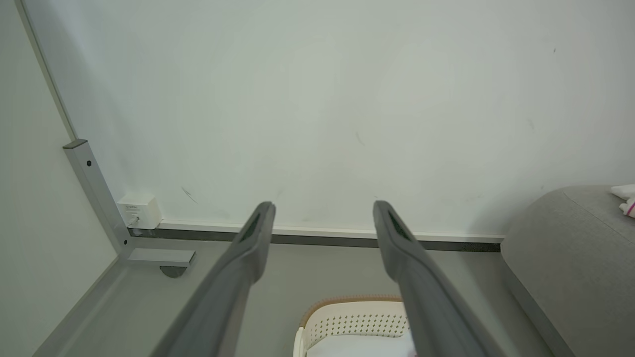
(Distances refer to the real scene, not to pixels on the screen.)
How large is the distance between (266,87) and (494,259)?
2.858ft

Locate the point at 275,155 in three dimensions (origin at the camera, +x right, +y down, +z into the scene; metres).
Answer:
(-0.109, -0.089, 0.630)

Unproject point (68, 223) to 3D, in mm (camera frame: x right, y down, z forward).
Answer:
(-504, 67, 464)

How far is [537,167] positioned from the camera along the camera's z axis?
0.641 m

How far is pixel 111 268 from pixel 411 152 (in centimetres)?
81.2

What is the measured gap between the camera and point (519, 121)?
57.6cm

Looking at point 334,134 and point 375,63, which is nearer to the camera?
point 375,63

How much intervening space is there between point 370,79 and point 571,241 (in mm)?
535

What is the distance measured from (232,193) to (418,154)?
52.1 centimetres

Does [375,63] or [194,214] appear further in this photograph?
[194,214]

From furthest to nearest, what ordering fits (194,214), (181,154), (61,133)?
(194,214), (181,154), (61,133)

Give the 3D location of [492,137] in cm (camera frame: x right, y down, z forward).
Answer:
(44.3, -13.3, 59.9)

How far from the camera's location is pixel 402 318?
1.613 feet

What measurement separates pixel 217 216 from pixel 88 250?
0.305 m

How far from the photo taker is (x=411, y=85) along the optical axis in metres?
0.538

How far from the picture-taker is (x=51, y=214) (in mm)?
428

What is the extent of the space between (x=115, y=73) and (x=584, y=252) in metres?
1.054

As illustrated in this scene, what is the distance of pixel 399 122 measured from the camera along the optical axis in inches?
22.99

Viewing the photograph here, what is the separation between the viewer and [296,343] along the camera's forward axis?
381 mm

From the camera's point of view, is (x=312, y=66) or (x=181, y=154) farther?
(x=181, y=154)

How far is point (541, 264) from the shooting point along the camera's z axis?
0.522m

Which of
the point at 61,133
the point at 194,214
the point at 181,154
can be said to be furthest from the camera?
the point at 194,214

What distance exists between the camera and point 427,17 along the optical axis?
471mm
